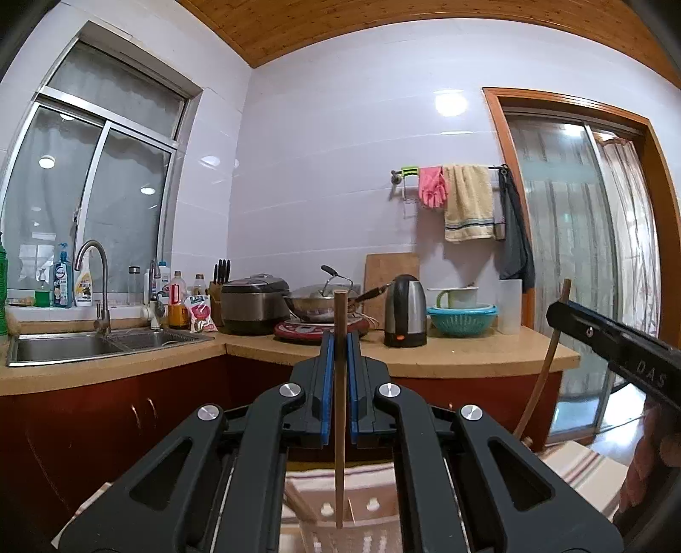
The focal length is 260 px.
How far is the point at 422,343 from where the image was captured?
0.813 metres

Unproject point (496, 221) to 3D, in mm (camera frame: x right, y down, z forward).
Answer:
(696, -237, 1010)

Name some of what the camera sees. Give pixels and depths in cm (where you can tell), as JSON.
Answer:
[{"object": "pale perforated utensil holder", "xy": [362, 514]}, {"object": "teal colander", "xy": [461, 319], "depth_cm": 85.1}, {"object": "sink", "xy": [64, 347]}, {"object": "red cabinet counter", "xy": [447, 362], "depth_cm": 61.3}, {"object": "striped tablecloth", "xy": [587, 468]}, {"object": "wooden chopstick", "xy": [339, 430]}]

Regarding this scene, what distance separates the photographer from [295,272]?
1.431m

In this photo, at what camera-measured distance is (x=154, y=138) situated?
3.659 feet

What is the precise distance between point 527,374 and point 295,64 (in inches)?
92.26

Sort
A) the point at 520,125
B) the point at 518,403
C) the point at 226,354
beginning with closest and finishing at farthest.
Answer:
1. the point at 518,403
2. the point at 226,354
3. the point at 520,125

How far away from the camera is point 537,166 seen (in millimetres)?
1163

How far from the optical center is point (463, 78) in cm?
111.5

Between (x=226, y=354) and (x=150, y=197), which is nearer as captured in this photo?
(x=226, y=354)

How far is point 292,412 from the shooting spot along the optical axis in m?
0.071

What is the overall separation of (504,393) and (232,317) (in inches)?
39.24

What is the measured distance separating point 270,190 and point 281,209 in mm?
169

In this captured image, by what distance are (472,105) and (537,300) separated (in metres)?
1.153

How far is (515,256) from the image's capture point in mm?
927

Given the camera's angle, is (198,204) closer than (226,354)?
No

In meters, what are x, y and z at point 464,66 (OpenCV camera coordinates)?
(0.766, -1.299, 1.110)

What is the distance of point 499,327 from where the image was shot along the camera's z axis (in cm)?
88.9
